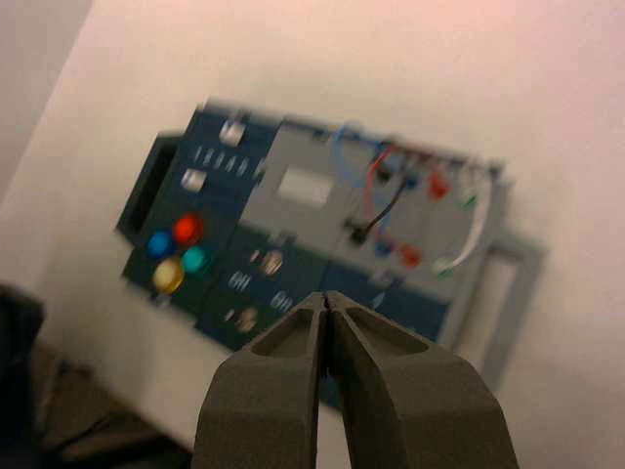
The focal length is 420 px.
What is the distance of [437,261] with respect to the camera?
31.8cm

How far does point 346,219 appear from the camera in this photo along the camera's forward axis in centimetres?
35.3

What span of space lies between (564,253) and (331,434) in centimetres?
26.6

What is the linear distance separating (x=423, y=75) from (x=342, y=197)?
19.7cm

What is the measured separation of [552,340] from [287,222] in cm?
24.4

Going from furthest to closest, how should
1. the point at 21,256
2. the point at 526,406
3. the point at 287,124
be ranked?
the point at 21,256 > the point at 287,124 > the point at 526,406

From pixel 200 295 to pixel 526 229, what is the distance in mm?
303

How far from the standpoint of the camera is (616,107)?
1.242ft

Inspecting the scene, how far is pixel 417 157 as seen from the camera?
345 millimetres

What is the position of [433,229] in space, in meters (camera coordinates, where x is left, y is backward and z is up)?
(-0.093, -0.326, 0.004)

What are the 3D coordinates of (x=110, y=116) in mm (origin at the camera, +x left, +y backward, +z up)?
(314, -633, 183)

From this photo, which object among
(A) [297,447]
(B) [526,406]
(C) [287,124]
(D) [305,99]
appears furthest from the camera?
(D) [305,99]

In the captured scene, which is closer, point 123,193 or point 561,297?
point 561,297

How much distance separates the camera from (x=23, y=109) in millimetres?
677

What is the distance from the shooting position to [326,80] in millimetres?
502

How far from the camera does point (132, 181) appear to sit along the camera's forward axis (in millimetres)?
579

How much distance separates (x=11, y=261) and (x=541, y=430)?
73.2cm

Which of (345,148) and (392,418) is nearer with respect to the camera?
(392,418)

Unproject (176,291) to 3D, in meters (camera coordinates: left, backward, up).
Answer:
(0.131, -0.394, -0.055)

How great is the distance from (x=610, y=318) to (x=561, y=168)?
0.135m

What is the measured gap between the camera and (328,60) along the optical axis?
50.9cm

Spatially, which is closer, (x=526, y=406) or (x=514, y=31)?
(x=526, y=406)

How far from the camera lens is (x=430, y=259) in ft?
1.052
